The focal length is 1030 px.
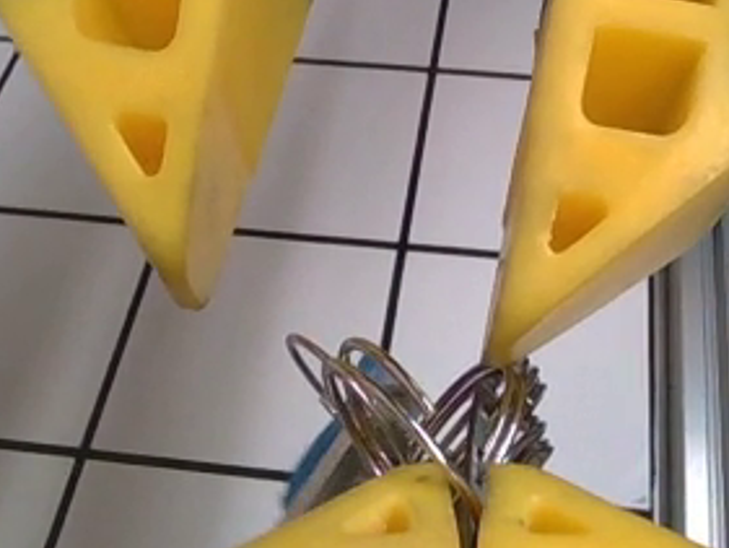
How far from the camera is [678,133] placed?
0.097 meters

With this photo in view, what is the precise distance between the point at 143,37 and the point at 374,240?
1.011ft

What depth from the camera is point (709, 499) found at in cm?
35.1

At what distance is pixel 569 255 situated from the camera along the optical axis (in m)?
0.098

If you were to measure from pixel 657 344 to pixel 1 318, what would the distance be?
25.2 centimetres

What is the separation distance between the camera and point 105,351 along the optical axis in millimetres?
402

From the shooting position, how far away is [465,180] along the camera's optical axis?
433mm

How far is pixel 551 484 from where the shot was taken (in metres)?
0.088

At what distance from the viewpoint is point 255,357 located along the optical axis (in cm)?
39.5

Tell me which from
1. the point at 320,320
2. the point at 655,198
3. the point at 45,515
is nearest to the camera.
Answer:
the point at 655,198

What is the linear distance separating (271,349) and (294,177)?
82 millimetres

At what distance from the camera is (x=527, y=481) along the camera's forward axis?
88mm

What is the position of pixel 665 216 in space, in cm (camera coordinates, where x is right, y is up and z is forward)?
(2.9, 0.5, 9.7)

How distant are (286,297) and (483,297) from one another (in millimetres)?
77

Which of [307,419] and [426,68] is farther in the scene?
[426,68]

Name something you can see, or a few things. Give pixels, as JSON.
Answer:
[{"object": "keyring", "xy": [429, 424]}]

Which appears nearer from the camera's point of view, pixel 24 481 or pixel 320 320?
pixel 24 481

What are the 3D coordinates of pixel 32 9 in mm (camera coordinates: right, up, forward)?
(-33, 26, 102)
